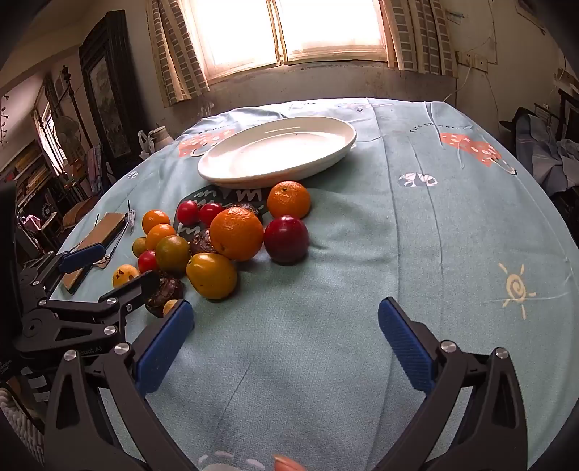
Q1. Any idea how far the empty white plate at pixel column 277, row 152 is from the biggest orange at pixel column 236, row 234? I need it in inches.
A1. Looks like 9.1 in.

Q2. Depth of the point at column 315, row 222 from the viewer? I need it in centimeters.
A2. That's 21.6 cm.

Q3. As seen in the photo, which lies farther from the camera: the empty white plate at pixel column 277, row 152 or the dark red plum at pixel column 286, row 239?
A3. That's the empty white plate.

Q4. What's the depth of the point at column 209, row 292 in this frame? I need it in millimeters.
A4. About 162 mm from the camera.

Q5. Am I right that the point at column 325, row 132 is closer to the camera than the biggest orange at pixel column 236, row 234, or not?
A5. Nope

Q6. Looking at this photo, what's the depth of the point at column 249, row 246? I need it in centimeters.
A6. It's 17.5 cm away.

